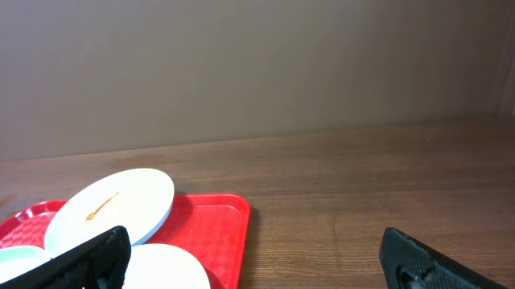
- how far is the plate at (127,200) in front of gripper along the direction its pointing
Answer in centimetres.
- About 27.9 centimetres.
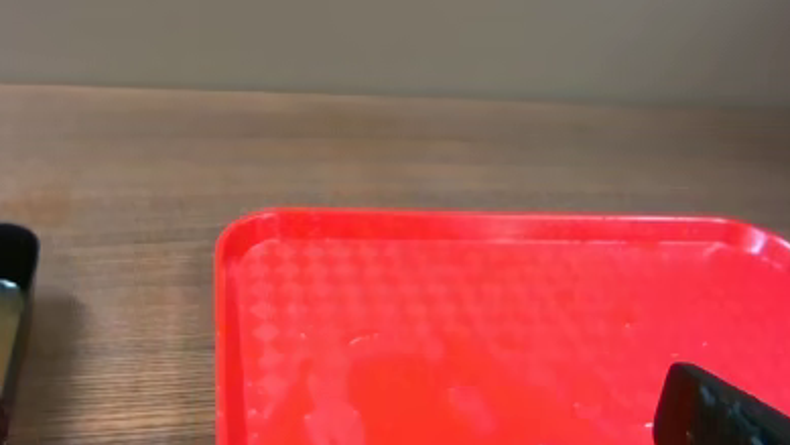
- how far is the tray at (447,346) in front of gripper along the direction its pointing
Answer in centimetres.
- About 20.3 centimetres.
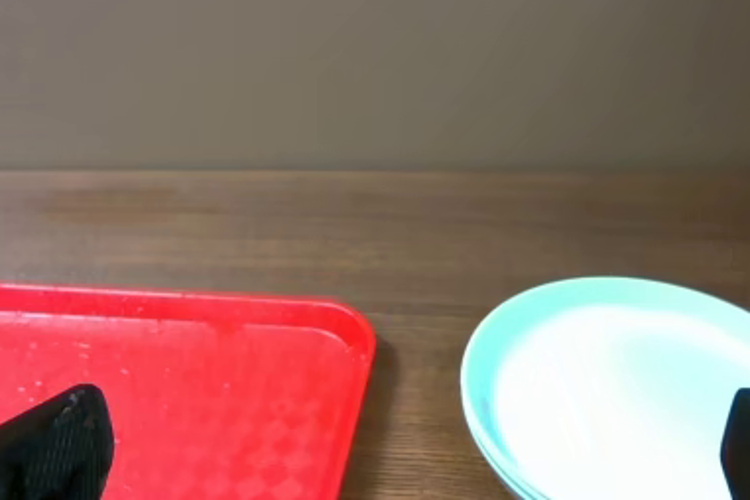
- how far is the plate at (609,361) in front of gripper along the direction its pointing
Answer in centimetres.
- About 21.8 centimetres.
